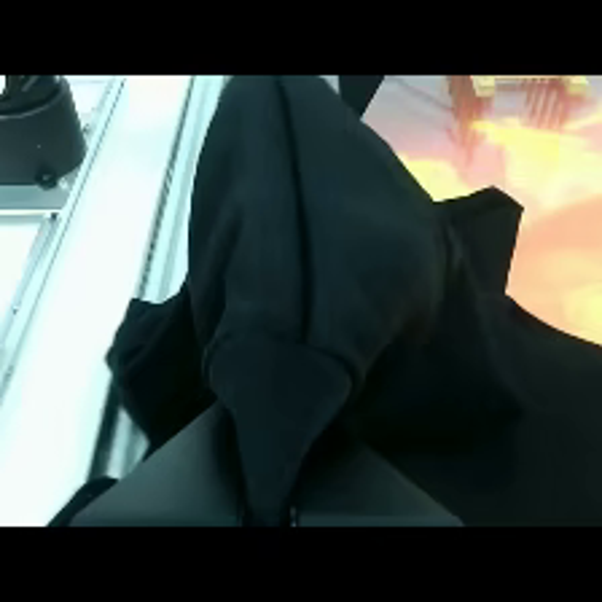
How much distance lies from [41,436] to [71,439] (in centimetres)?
2.2

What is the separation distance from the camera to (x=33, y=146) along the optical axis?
0.603 m

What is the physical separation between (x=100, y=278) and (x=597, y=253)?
1.384 feet

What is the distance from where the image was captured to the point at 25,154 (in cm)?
60.5

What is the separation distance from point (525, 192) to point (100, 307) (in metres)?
0.407

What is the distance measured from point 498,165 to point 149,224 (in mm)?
354

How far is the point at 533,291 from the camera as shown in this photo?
49.6cm

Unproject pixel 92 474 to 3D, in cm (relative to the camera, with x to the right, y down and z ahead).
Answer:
(-11.0, 9.2, 40.3)

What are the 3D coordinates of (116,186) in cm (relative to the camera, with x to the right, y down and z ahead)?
(-14.7, -15.0, 62.9)

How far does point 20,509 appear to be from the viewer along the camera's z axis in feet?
1.278

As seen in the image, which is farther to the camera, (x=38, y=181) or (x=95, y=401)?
(x=38, y=181)

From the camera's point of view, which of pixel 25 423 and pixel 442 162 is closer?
pixel 25 423

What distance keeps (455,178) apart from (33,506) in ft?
1.579

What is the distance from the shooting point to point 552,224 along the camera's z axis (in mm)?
552

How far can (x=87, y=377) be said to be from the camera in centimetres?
45.9

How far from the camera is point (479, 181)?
604 mm

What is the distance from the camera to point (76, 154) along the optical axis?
0.645 m

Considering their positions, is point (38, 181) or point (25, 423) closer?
point (25, 423)

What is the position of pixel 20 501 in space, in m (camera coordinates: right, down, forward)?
(-0.153, 0.107, 0.393)

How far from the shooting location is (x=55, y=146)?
0.616 meters

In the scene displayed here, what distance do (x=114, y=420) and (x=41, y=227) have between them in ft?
0.819
